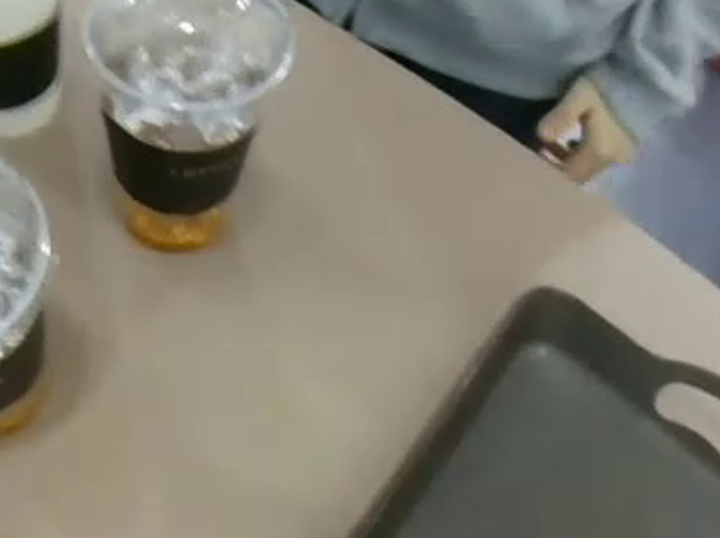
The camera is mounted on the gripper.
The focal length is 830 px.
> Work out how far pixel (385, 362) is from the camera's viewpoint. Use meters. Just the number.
0.455
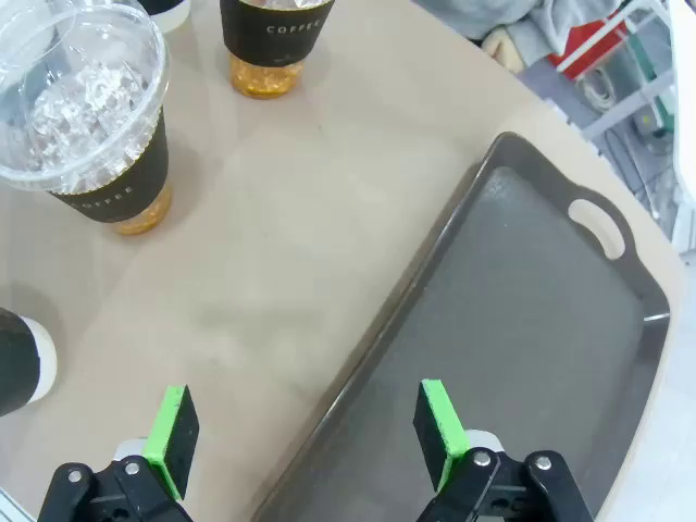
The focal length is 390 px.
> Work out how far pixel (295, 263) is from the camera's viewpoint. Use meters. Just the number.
0.273
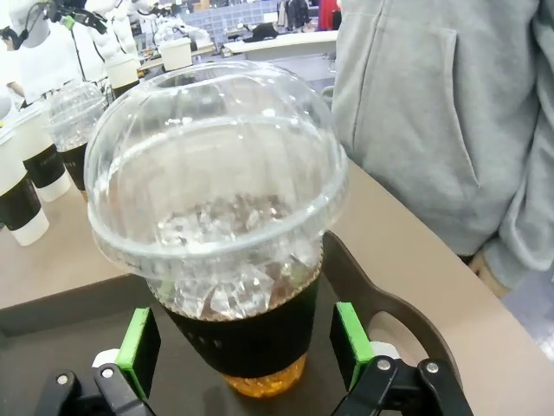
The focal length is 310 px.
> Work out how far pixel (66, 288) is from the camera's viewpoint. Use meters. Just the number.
0.280
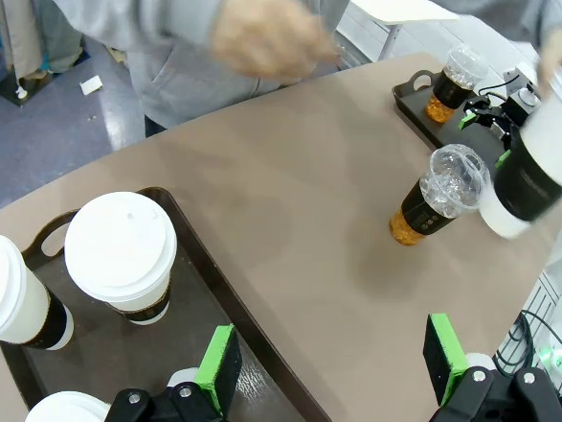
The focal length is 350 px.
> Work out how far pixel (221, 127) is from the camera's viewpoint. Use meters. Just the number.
0.544
